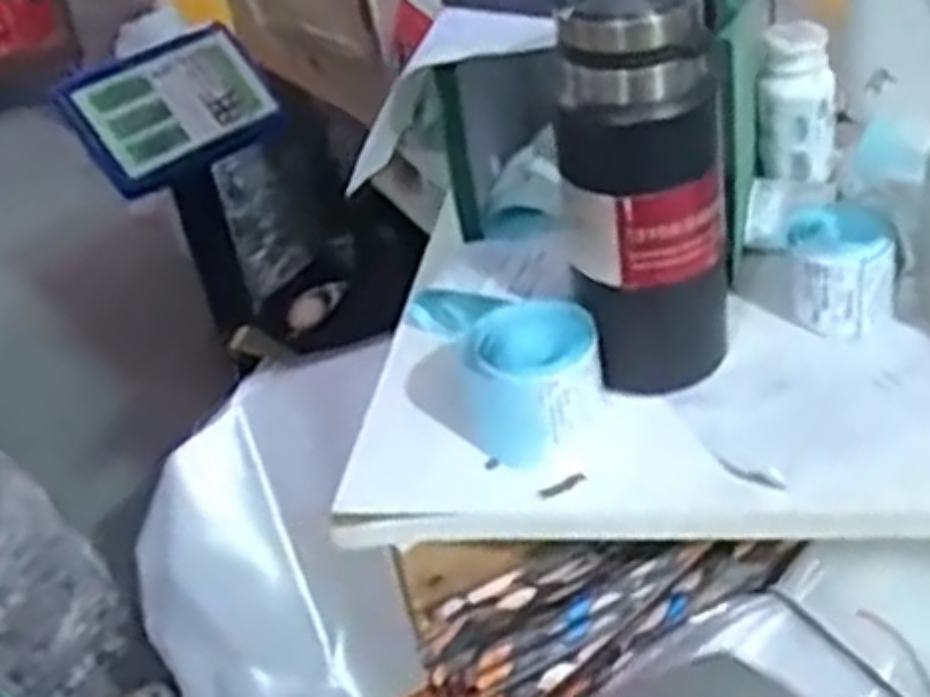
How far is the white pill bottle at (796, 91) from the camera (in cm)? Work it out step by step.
Edges: (794, 20), (798, 181)
Real span ≈ 10.3 cm
Apparent span = √((798 - 794)² + (181 - 20)²) = 161 px
Focal length ≈ 1210 px
Depth = focal length · real span / apparent span = 1210 · 10.3 / 161 = 77.4 cm
